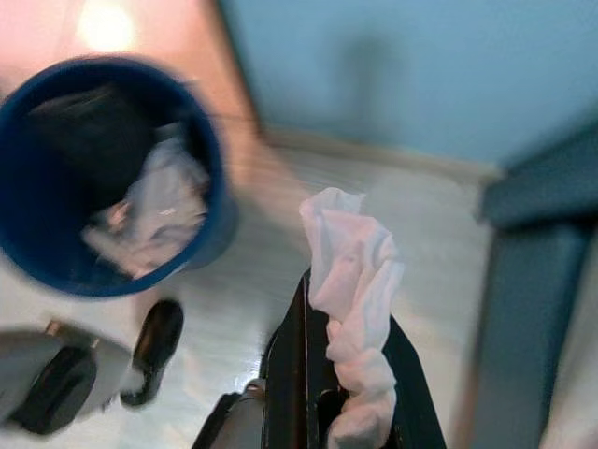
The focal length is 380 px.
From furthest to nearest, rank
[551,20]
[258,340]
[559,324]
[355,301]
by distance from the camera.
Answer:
[258,340] → [559,324] → [551,20] → [355,301]

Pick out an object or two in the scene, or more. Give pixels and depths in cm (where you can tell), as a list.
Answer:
- pale floor (439, 235): 70.0 cm
- blue bin (210, 200)
- white tissue (354, 282): 7.3 cm

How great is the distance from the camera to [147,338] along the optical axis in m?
0.65

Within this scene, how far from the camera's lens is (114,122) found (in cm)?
50.6

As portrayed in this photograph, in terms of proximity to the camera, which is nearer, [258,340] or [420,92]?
[420,92]

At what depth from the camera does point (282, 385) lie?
0.223ft

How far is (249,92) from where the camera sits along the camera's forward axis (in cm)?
56.2

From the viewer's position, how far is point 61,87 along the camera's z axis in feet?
1.61

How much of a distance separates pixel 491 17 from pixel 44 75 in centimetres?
51.4

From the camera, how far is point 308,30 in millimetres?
398

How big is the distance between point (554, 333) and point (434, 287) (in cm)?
24.6

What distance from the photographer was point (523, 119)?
485mm

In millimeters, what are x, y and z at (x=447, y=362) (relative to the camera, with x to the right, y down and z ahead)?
(262, 248, 665)

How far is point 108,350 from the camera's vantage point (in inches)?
17.58

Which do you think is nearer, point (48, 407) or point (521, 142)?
point (48, 407)

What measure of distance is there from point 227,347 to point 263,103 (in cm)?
41.7

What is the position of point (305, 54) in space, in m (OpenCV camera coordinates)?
(0.008, -0.193, 0.440)

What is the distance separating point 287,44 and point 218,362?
1.710ft
